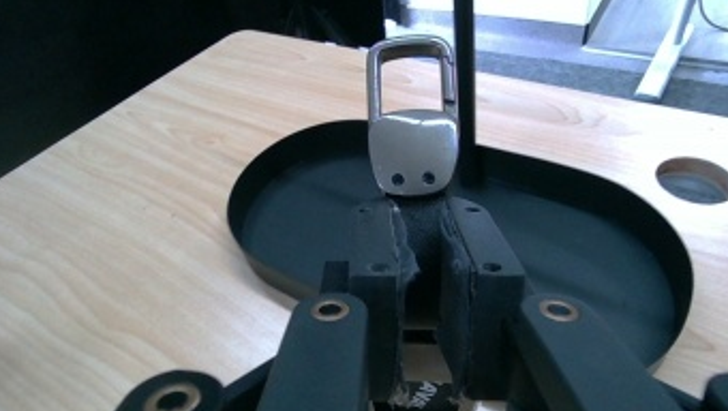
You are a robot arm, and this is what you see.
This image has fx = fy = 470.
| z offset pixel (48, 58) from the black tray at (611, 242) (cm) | 78.5 |
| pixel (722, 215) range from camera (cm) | 29.6 |
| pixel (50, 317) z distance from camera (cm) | 32.1 |
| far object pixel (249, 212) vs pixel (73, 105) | pixel (73, 105) |
